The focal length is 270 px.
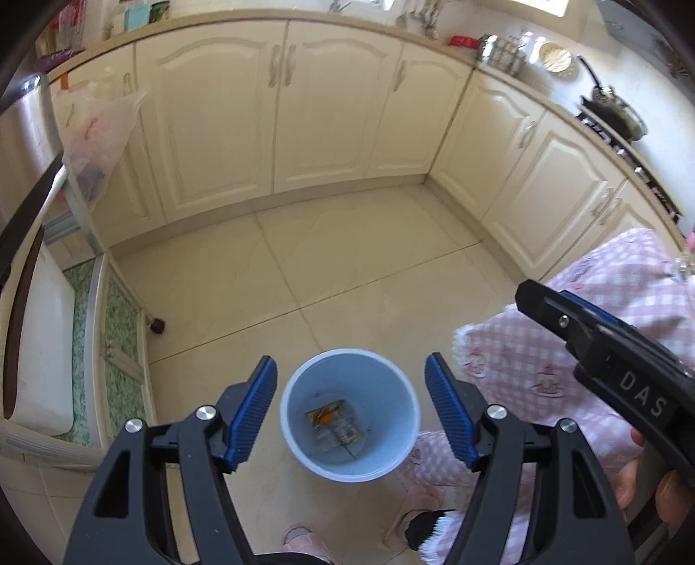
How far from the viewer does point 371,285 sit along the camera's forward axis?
3.042 feet

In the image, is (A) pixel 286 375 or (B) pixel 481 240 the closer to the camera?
(A) pixel 286 375

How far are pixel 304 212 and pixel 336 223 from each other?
145 millimetres

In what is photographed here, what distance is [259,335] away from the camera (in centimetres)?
74.4

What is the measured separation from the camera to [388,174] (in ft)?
4.00

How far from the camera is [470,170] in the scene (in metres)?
1.11

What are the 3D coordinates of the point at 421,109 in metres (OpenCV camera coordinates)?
(0.312, -0.790, 0.947)

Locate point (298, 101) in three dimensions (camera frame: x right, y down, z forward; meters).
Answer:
(-0.168, -0.615, 0.705)

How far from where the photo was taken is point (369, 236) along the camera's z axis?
3.508 feet

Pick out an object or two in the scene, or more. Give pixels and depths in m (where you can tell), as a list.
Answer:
- green-patterned cupboard [121, 347]
- plastic bag [98, 134]
- crumpled wrapper [333, 425]: 0.603 m
- light blue bin [349, 412]: 0.644 m

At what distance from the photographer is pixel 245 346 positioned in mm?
714

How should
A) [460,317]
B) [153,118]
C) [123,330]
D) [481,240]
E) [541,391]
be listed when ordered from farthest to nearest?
[481,240], [460,317], [153,118], [123,330], [541,391]

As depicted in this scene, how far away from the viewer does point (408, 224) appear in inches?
46.05

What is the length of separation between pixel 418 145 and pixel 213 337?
3.939 ft

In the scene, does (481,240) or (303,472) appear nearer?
(303,472)

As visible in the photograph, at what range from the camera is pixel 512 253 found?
1070 mm

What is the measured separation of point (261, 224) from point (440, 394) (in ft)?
3.35

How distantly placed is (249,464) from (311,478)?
0.16 metres
